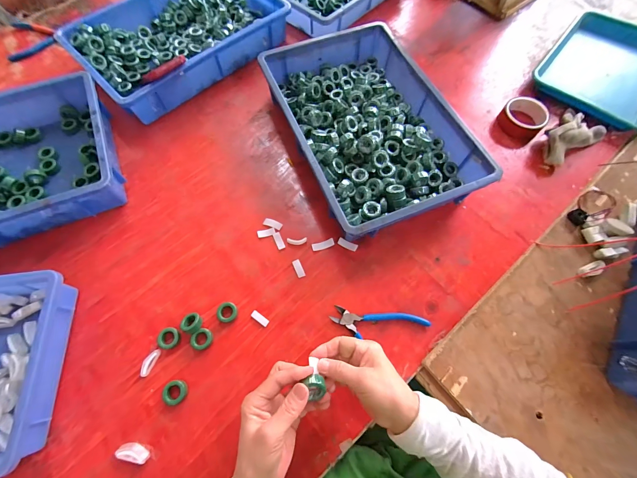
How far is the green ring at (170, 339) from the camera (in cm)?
42.8
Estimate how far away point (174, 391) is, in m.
0.396
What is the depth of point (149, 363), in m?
0.407
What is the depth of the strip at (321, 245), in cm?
49.1
